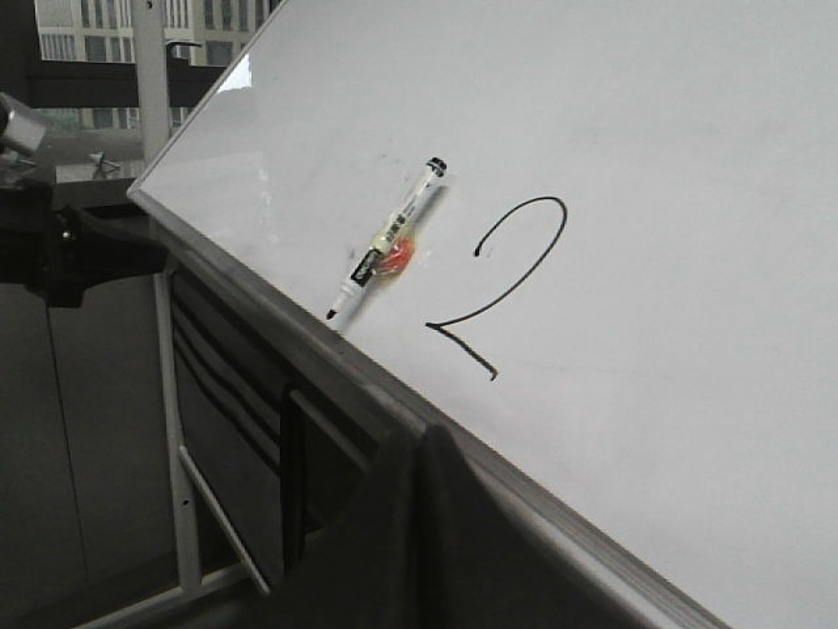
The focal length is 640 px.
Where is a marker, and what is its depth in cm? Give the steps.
Position in the image: (354, 287)
Edge pixels: (331, 319), (442, 160)
Span in pixels = √((442 − 331)² + (319 − 160)²) = 194 px
Physical span ≈ 13.8 cm
Distance from the camera = focal length × physical span ÷ span in pixels = 640 × 13.8 ÷ 194 = 45.5 cm
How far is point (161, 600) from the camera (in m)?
1.186
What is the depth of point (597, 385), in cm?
31.5
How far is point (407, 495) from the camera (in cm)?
8.8
